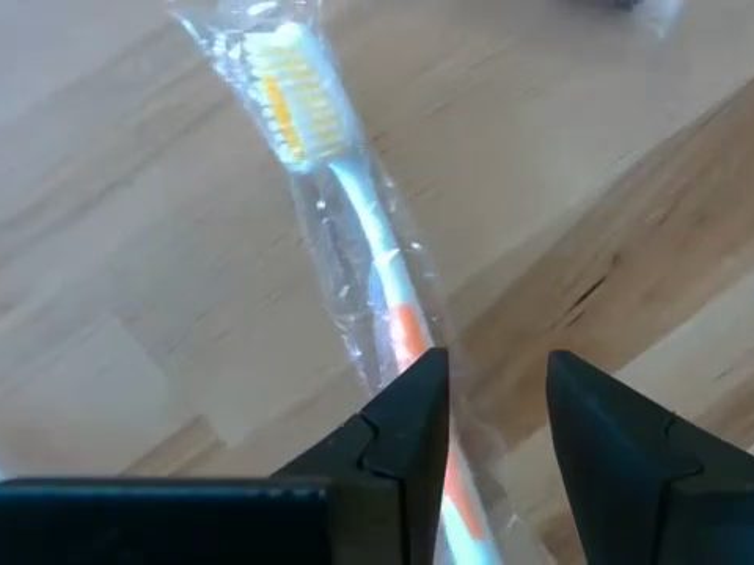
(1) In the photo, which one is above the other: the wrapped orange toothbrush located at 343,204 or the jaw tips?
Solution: the wrapped orange toothbrush located at 343,204
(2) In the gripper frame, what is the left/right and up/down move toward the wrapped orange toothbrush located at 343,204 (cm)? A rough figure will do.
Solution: 4 to the left, 3 up
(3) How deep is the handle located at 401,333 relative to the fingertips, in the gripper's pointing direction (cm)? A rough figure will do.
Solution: 2
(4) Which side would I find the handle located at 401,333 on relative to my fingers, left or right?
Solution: left
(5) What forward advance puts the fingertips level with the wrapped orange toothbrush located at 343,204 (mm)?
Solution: 24
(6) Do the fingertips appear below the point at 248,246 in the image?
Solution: yes
